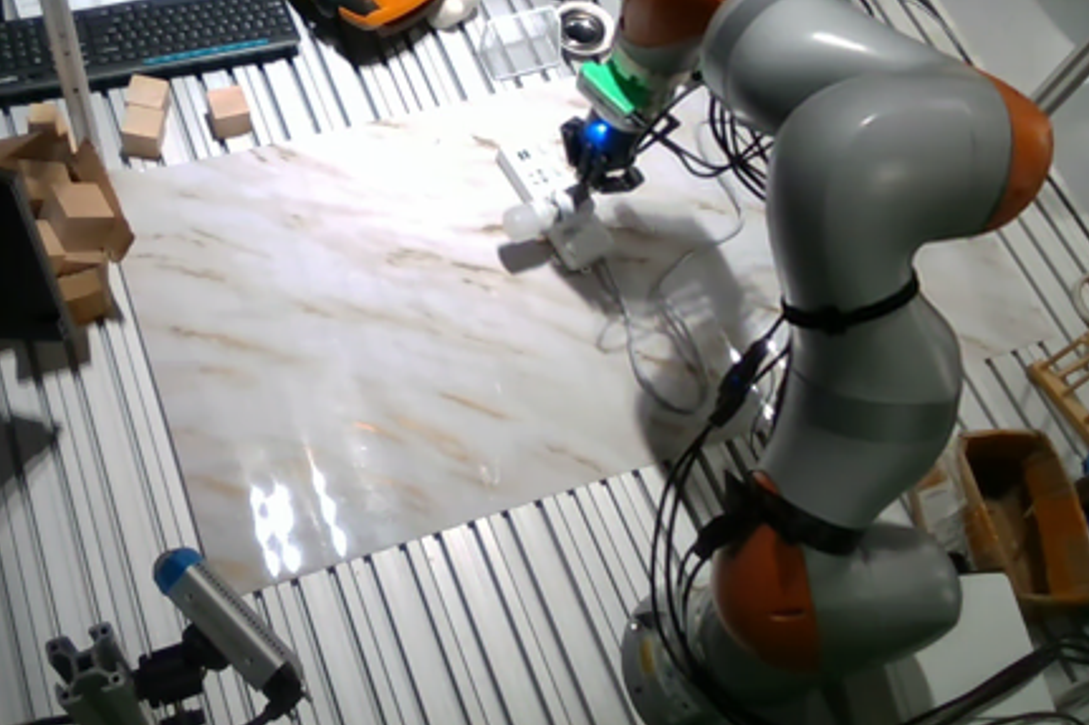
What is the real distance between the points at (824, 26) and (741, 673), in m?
0.557
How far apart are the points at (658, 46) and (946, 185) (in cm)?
45.0
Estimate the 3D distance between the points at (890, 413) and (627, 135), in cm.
56.0
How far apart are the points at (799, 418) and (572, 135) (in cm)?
60.8
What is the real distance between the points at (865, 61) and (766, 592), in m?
0.447
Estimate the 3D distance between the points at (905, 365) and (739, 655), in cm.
28.8
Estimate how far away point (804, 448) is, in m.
0.943
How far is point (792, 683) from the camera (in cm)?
98.3
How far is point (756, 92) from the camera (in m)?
0.997
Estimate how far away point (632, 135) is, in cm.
135.9
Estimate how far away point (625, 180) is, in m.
1.416
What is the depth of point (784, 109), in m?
0.993
